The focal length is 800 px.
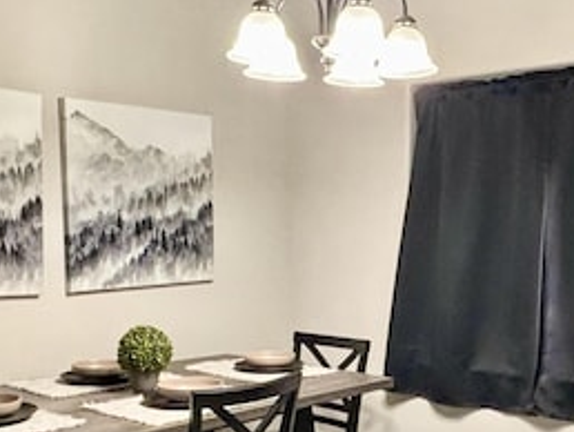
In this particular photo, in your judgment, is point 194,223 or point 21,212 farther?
point 194,223

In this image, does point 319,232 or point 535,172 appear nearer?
point 535,172

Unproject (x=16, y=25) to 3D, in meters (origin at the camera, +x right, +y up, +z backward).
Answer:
(-0.98, 0.69, -3.11)

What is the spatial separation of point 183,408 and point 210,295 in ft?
4.15

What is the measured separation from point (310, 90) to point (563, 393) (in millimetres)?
1931

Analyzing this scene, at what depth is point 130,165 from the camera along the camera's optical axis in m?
3.41

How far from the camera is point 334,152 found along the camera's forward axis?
13.0 ft

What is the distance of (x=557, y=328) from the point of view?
3.14 metres

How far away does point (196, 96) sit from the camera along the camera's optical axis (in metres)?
3.73

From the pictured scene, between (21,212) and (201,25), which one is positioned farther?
(201,25)

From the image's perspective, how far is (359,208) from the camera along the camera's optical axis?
12.6 feet

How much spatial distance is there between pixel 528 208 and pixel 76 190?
71.7 inches

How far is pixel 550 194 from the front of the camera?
319cm

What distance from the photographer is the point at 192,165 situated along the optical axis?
3.66 meters

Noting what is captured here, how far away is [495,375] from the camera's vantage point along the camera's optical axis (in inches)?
129

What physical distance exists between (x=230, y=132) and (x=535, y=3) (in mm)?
1494

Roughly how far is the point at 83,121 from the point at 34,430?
1.39 m

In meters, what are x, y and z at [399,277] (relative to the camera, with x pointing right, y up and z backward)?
(0.52, -0.28, -3.62)

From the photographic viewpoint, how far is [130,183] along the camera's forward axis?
3412mm

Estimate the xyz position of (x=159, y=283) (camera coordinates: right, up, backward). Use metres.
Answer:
(-0.55, -0.30, -3.53)

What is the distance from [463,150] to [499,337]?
826 millimetres
